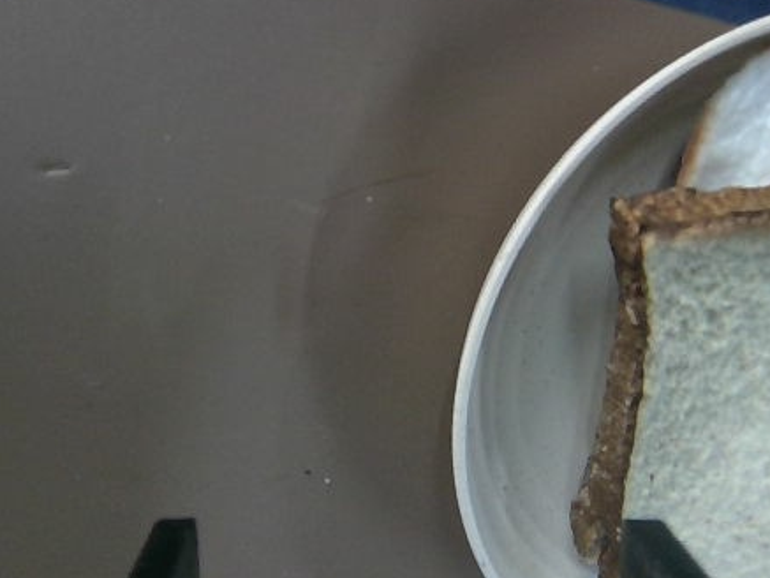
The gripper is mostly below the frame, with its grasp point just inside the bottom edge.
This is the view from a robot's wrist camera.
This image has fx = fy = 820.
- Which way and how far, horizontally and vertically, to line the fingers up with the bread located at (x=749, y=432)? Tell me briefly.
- Just 8.8 cm right and 1.0 cm up.
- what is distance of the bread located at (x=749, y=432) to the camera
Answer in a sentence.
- The depth is 20.1 cm.
